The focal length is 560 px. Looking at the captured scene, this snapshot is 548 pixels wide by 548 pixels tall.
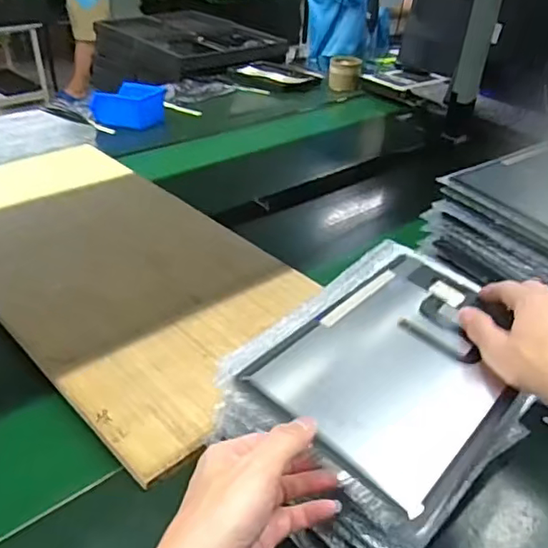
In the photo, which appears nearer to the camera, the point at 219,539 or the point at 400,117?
the point at 219,539

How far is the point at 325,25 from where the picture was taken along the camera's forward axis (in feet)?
6.64

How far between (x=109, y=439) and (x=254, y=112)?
1029 millimetres

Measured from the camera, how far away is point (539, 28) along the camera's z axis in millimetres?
1187

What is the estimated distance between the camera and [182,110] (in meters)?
1.35

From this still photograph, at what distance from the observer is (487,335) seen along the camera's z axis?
442 mm

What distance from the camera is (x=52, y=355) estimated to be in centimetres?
61.3

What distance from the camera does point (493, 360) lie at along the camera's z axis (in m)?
0.43

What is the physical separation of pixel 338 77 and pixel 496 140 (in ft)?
1.56

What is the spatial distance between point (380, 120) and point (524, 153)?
2.211 ft

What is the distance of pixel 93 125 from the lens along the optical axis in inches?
48.73

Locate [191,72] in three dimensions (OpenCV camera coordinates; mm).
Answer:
(-241, -588, 1630)

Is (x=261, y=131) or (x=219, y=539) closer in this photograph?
(x=219, y=539)

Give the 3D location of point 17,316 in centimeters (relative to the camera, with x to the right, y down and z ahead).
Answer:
(-30.1, 5.0, 65.4)

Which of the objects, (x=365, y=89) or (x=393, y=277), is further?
(x=365, y=89)

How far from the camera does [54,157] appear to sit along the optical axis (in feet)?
3.27

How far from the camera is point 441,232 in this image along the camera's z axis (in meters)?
0.68

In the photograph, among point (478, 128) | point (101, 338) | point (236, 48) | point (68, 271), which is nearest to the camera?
point (101, 338)

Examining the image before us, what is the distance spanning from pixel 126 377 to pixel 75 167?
51.7cm

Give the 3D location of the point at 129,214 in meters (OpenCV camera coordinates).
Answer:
(-0.222, -0.092, 0.860)

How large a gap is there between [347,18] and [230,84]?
0.64 m

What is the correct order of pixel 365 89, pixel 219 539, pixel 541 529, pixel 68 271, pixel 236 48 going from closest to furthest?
pixel 219 539
pixel 541 529
pixel 68 271
pixel 365 89
pixel 236 48

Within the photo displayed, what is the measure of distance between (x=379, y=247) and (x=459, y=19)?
102.4cm
